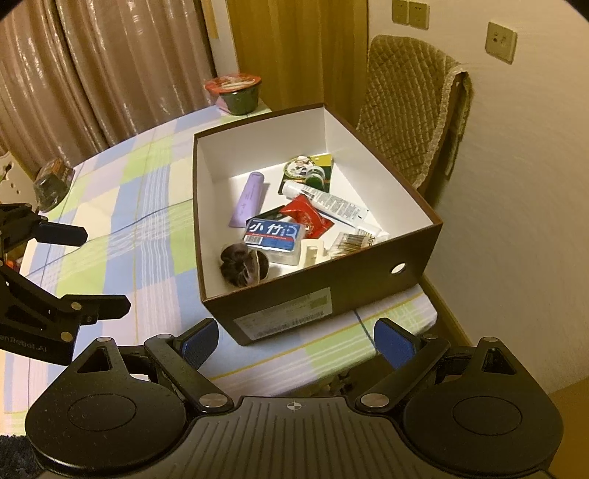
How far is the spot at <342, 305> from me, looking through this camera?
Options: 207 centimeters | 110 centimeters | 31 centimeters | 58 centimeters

31 centimeters

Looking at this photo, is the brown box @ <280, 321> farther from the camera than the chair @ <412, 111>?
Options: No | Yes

No

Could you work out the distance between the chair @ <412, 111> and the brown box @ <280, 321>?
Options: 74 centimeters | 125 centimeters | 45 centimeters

74 centimeters

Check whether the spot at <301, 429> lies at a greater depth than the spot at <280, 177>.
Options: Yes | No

No

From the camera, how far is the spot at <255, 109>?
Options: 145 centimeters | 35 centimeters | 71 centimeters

71 centimeters

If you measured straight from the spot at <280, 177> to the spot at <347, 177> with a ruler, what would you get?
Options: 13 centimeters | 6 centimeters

13 centimeters

